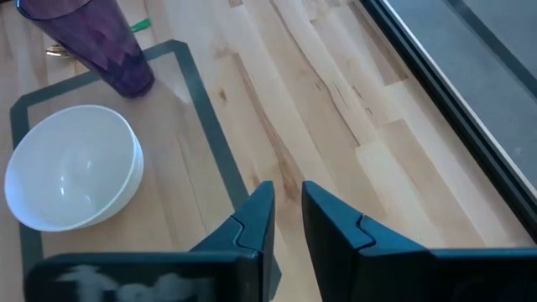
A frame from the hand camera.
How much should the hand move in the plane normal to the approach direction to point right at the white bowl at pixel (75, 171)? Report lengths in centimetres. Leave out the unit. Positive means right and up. (-26.3, -9.7)
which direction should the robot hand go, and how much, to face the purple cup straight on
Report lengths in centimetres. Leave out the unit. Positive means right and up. (-19.9, 7.9)
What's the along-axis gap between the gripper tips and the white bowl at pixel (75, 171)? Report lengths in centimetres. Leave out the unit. 22.8
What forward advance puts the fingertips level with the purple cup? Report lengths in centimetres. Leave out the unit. 21.1
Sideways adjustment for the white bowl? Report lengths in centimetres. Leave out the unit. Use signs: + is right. -26.3
